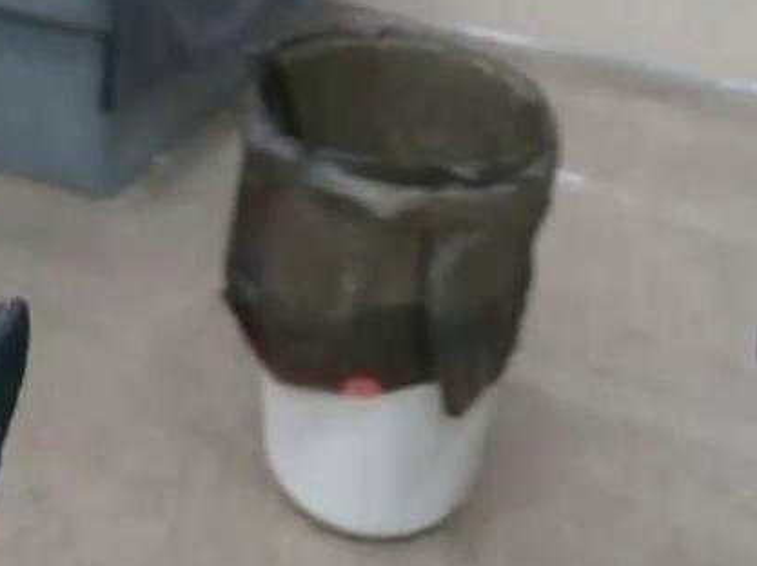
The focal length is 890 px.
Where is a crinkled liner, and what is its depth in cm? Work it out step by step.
Pixel: (345, 282)
Edge pixels: (240, 187), (533, 241)
Size in pixels = sqrt((533 - 240)**2 + (241 - 187)**2) = 298 px
Physical size ~ 21.0 cm
Depth = focal length * physical size / size in pixels = 890 * 21.0 / 298 = 62.7 cm
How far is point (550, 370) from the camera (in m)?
0.899
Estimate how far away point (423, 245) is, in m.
0.592
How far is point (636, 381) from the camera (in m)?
0.893
